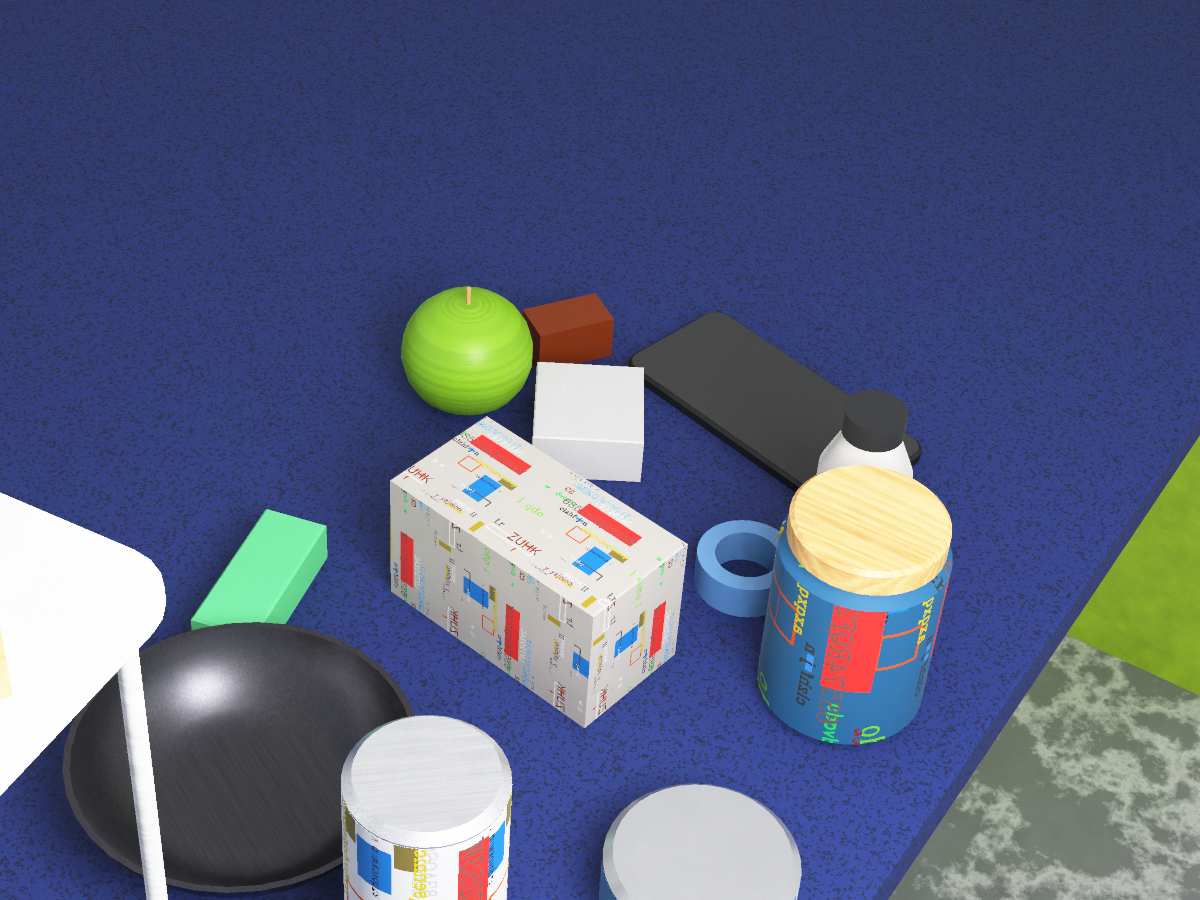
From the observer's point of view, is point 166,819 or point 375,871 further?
point 166,819

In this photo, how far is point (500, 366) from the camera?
3.779 ft

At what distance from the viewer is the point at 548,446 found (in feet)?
3.75

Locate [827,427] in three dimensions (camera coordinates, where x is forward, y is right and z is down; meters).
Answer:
(1.188, 0.123, -0.012)

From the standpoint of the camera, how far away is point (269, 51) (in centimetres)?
145.6

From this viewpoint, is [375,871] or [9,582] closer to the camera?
[9,582]

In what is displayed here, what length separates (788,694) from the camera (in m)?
1.02

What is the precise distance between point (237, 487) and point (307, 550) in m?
0.09

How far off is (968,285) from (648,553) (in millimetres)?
385

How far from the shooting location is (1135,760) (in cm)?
222.3

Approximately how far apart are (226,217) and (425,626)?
0.36 m

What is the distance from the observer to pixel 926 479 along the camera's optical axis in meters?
1.17

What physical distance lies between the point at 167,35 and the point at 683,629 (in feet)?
2.05

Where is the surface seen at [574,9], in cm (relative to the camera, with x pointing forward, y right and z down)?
(151.9, -1.8, -30.5)

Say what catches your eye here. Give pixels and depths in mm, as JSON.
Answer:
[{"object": "box", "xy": [591, 418], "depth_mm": 1151}]

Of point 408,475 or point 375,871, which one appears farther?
point 408,475

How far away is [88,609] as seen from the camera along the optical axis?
63.9 cm

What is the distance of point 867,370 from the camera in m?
1.24
